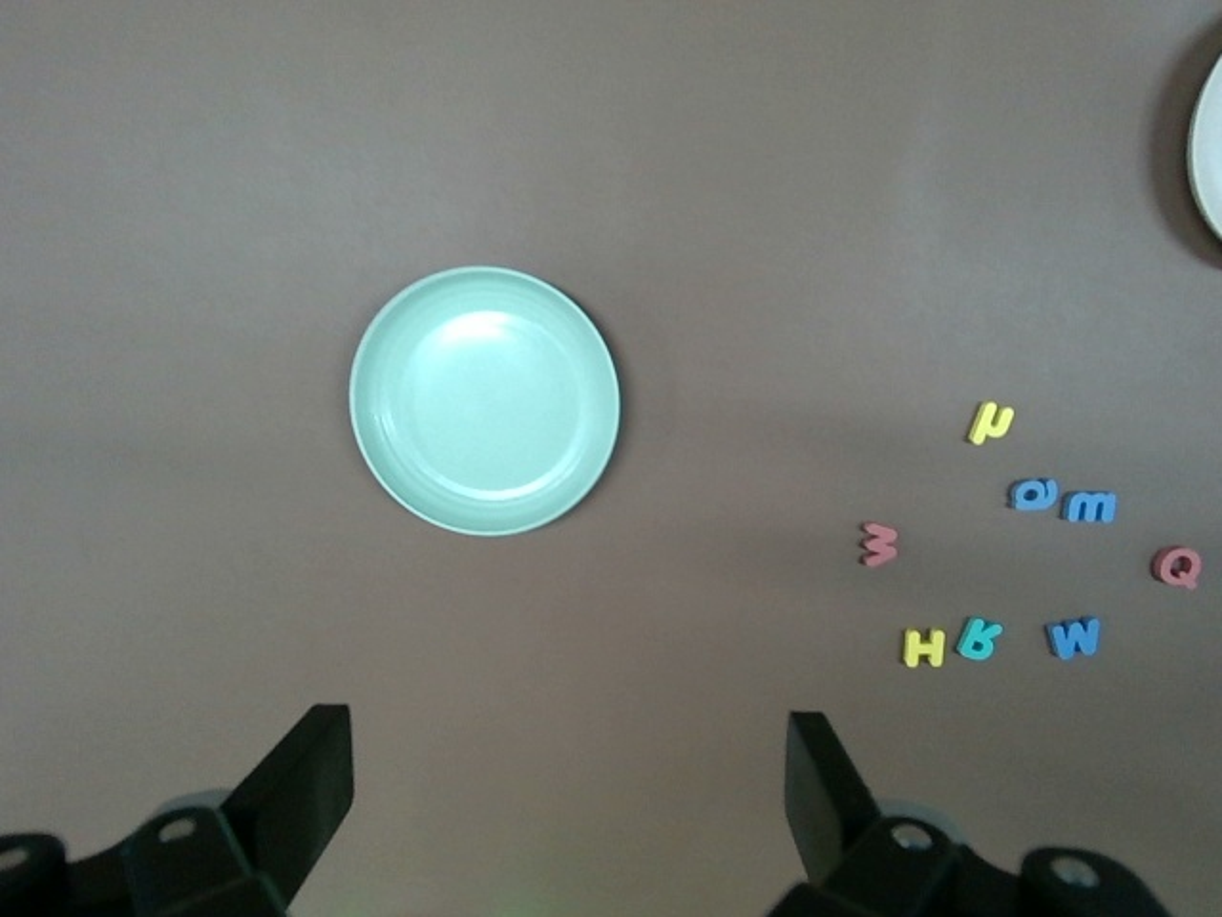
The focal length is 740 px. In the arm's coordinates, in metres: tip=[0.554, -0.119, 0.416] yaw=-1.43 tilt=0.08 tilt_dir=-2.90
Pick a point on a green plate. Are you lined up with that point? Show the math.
Green plate: at (485, 390)
Spot straight below the gripper: (599, 461)
Gap right in the picture ~ -0.085 m
Gap up in the picture ~ 0.053 m
Picture right, in the arm's axes = (cos(yaw), sin(yaw)) = (cos(-1.43), sin(-1.43)) = (0.140, -0.990)
Picture up, in the arm's axes = (-sin(yaw), cos(yaw)) = (0.990, 0.140)
Move = gap right * picture right + gap up * picture up = -0.085 * (0.140, -0.990) + 0.053 * (0.990, 0.140) = (0.041, 0.092) m
Goal = tip + move = (0.554, -0.119) + (0.041, 0.092) = (0.595, -0.027) m
Length of the move = sqrt(0.041**2 + 0.092**2) = 0.101 m
Lined up (within 0.02 m)? 0.101 >= 0.02, so no
